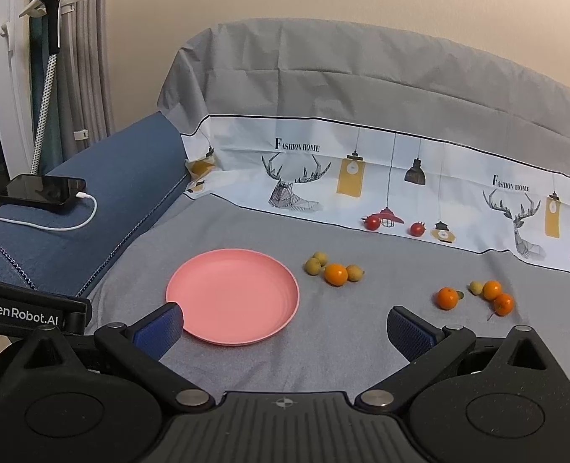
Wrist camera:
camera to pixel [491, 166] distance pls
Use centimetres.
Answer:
About 71.0 cm.
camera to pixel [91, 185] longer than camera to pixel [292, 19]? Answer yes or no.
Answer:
no
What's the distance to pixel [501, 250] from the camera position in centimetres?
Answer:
Around 58.5 cm.
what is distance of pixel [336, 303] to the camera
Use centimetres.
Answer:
48.5 cm.
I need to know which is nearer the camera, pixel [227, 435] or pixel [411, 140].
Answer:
Closer: pixel [227, 435]
